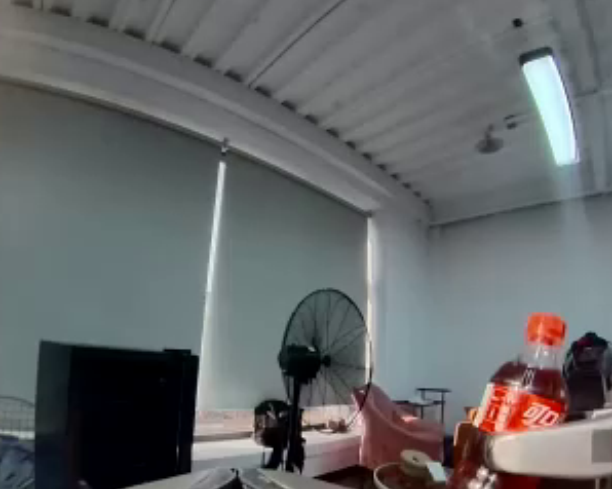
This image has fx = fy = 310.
[request] how far away is the dark cabinet @ column 116, row 424 from the camera in this shot
[reply] roughly 2.3 feet
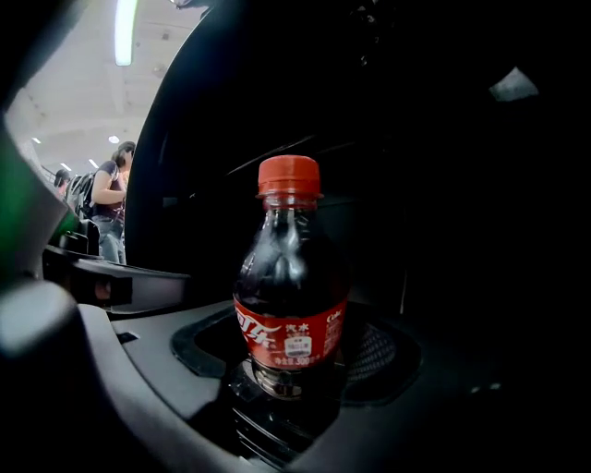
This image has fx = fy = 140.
[request] how far away is point column 276, row 224 from the camera in this shot
[reply] roughly 0.2 feet
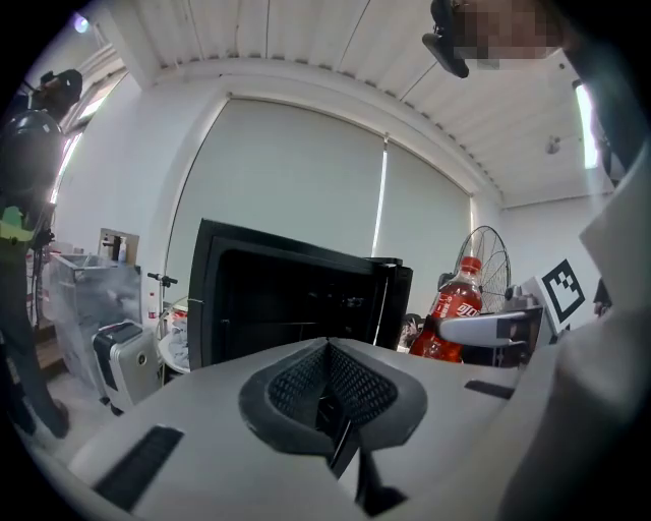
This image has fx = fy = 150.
[request] how far away is point column 426, row 262 from the camera in this shot
[reply] roughly 5.0 feet
